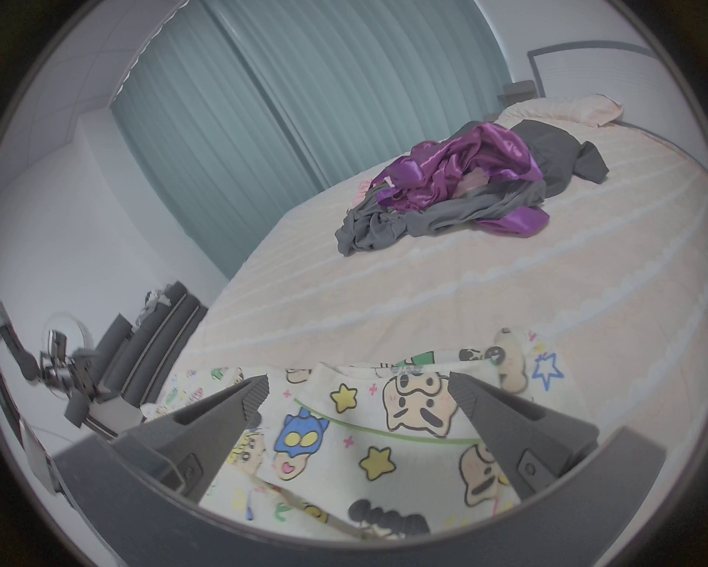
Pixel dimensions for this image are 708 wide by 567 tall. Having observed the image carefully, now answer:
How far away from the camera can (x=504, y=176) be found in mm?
163

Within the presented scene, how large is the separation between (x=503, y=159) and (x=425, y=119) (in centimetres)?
140.7

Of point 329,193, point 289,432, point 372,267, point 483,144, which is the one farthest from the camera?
point 329,193

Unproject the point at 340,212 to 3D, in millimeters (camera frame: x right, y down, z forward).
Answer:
(-38, -218, 561)

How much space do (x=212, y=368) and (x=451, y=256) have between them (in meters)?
0.421

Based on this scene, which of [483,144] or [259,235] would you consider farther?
[259,235]

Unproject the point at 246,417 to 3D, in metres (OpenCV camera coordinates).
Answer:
(-0.047, 0.058, 0.066)

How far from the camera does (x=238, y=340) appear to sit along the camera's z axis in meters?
0.305

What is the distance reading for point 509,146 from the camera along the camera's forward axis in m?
0.140

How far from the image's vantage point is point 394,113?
1041mm

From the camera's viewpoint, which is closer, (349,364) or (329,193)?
(349,364)

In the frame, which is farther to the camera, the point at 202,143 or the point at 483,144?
the point at 202,143

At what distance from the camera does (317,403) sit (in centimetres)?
14.2

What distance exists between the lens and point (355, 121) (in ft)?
3.575

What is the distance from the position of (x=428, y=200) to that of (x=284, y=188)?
5.018 feet

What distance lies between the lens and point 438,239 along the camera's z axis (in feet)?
0.799

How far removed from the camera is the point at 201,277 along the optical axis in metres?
1.754

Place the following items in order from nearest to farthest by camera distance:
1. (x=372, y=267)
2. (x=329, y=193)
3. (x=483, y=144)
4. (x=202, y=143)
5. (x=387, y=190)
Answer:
(x=483, y=144) → (x=372, y=267) → (x=387, y=190) → (x=329, y=193) → (x=202, y=143)

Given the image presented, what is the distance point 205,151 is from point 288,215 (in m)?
1.137

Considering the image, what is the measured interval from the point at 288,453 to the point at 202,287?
2.291m

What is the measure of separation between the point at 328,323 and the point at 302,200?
5.019 feet

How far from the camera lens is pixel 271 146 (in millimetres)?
1210

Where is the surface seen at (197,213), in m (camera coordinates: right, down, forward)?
(-1.585, -0.715, 1.536)
